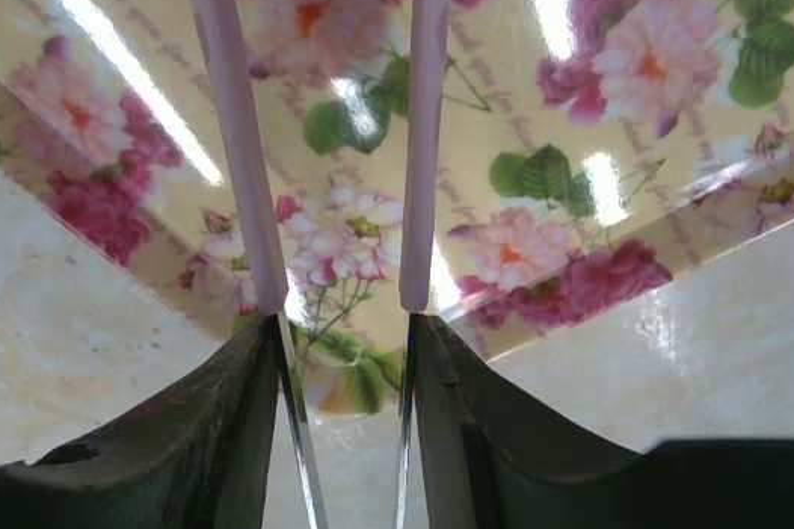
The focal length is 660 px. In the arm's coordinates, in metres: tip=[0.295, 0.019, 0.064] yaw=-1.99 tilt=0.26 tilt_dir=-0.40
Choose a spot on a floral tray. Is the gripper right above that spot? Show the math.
Floral tray: at (728, 27)
Spot straight below the gripper: (353, 215)
Error right in the picture ≈ 0.089 m
Error up in the picture ≈ 0.055 m
Picture right, in the arm's axes = (cos(yaw), sin(yaw)) = (cos(-1.99), sin(-1.99)) = (-0.407, -0.913)
Picture up, in the arm's axes = (-sin(yaw), cos(yaw)) = (0.913, -0.407)
Move = error right * picture right + error up * picture up = 0.089 * (-0.407, -0.913) + 0.055 * (0.913, -0.407) = (0.014, -0.104) m
New position = tip + move = (0.295, 0.019) + (0.014, -0.104) = (0.309, -0.085) m
Length of the move = sqrt(0.014^2 + (-0.104)^2) = 0.105 m
Lined up (within 0.02 m)? 0.105 >= 0.02, so no
